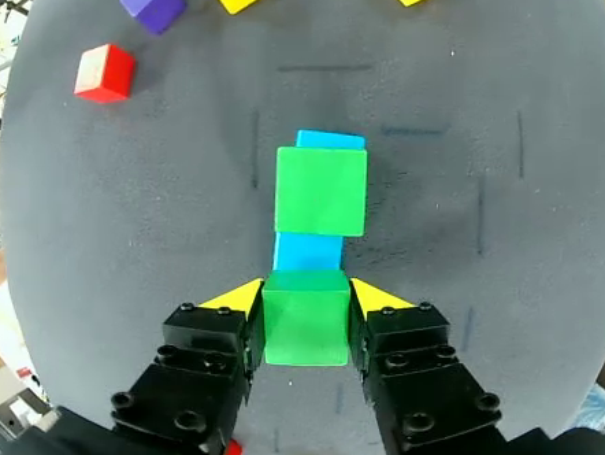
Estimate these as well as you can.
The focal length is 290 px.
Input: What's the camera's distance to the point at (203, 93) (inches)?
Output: 6.0 in
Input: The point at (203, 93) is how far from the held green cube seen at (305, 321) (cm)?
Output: 13.7 cm
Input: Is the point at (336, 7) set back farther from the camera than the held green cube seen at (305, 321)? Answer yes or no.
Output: yes
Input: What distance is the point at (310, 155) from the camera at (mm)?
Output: 94 mm
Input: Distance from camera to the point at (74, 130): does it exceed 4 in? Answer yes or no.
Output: yes
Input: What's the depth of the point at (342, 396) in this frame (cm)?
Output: 17.5 cm
